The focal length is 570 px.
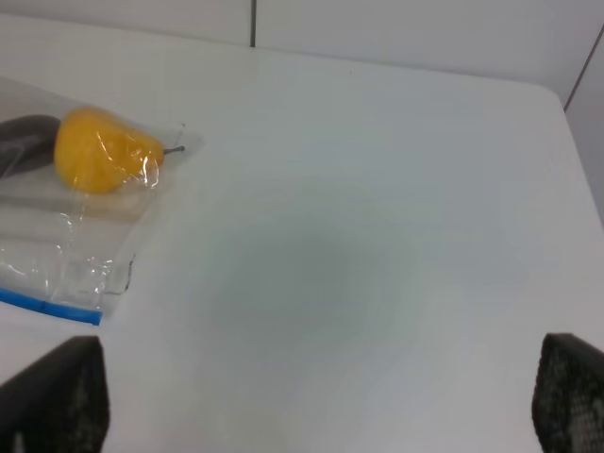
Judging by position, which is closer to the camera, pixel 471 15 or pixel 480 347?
pixel 480 347

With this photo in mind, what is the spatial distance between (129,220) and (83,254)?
0.051 meters

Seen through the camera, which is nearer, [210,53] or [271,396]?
[271,396]

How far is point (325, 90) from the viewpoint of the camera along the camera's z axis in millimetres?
664

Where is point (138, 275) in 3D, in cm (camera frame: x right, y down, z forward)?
(-13.1, 3.6, 46.4)

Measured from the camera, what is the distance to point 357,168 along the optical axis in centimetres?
57.2

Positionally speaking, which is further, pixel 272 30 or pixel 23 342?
pixel 272 30

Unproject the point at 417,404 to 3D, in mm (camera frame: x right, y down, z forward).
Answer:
(83, 122, 402)

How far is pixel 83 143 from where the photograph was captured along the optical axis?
49.7 centimetres

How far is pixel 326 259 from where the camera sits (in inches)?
19.23

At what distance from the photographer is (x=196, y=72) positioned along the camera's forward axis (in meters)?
0.672

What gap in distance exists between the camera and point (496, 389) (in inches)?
16.33

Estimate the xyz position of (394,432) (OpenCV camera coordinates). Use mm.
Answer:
(64, 137, 387)

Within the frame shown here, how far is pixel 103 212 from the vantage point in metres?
0.508

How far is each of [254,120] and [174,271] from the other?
21.9cm

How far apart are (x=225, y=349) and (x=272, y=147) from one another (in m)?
0.241

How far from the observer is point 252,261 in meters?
0.481

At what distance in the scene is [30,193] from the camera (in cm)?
51.5

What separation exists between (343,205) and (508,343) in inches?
7.39

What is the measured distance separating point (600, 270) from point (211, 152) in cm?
37.6

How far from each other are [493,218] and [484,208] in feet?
0.048
